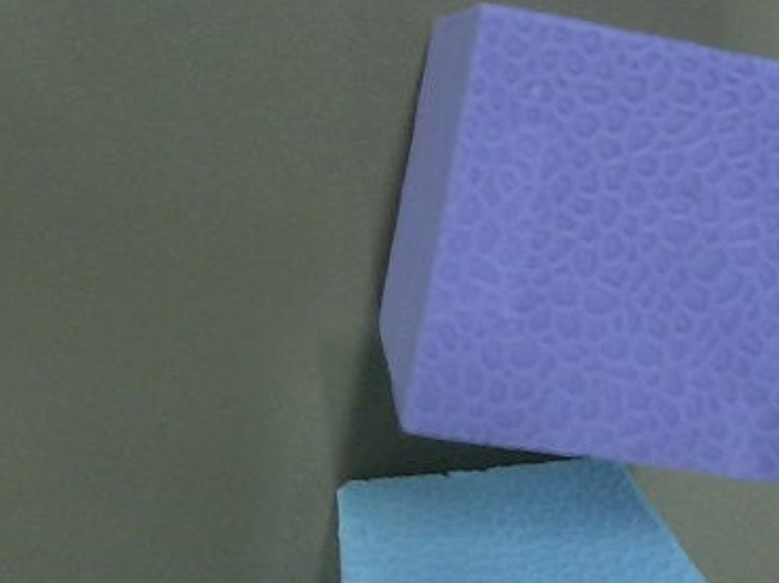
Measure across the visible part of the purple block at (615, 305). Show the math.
Real size: about 5.9 cm
Edges: (585, 456), (668, 41)
Apparent size = sqrt((668 - 585)^2 + (456 - 41)^2) = 423 px
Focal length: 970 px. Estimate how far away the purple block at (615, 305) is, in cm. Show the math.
Distance from the camera = focal length * real size / apparent size = 970 * 5.9 / 423 = 13.5 cm
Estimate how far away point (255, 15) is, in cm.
18.2
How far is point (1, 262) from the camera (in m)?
0.185
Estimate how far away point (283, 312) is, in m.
0.192
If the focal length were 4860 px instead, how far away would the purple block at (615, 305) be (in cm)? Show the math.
Distance from the camera = focal length * real size / apparent size = 4860 * 5.9 / 423 = 67.8 cm
